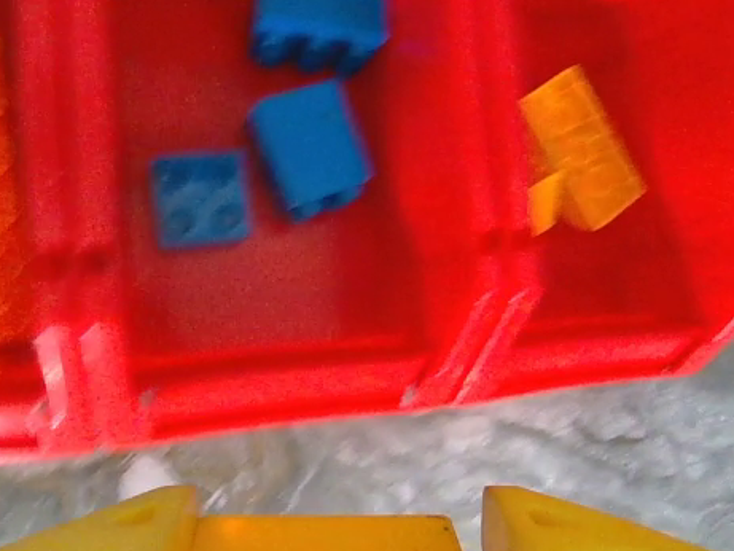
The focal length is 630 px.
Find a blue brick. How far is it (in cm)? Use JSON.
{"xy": [198, 188], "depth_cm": 21.8}
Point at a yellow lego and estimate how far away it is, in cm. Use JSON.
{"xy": [580, 144], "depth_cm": 26.3}
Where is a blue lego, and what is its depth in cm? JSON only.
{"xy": [317, 24], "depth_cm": 22.2}
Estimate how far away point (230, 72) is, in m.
0.241
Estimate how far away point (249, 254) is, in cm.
24.0
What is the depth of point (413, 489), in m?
0.261
